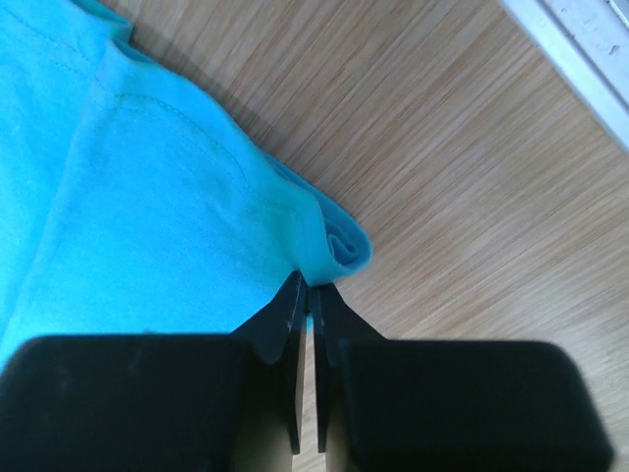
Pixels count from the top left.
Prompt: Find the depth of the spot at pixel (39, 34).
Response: 11.8 cm, roughly.

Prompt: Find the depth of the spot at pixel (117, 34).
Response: 11.5 cm, roughly.

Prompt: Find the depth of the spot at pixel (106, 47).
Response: 11.5 cm, roughly.

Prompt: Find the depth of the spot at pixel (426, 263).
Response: 14.3 cm, roughly.

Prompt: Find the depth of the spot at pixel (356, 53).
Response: 11.3 cm, roughly.

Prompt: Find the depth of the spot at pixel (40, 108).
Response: 12.9 cm, roughly.

